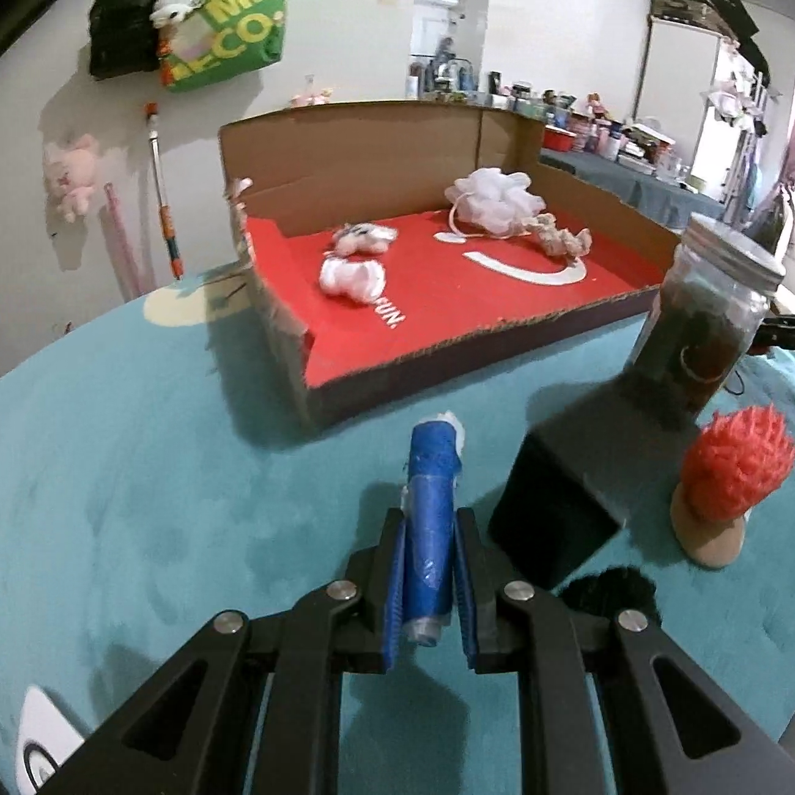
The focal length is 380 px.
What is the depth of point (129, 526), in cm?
13.8
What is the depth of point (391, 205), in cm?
36.4
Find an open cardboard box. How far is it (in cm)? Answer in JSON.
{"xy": [367, 153], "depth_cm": 30.5}
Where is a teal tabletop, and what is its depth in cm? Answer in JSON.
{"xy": [122, 490], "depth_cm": 14.9}
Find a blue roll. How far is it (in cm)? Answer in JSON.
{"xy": [431, 520], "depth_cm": 10.7}
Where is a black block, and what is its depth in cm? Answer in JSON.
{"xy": [569, 490], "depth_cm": 10.1}
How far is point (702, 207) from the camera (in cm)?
100.9
